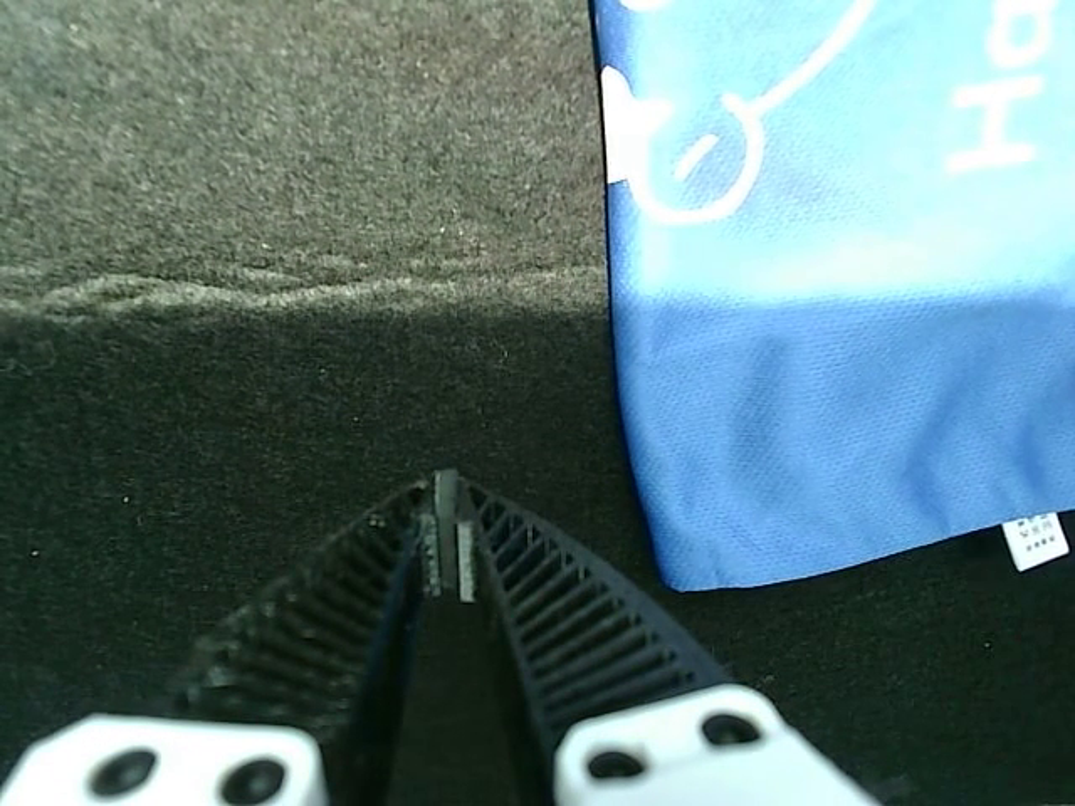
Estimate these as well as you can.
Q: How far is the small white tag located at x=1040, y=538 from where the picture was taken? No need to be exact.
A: 0.22 m.
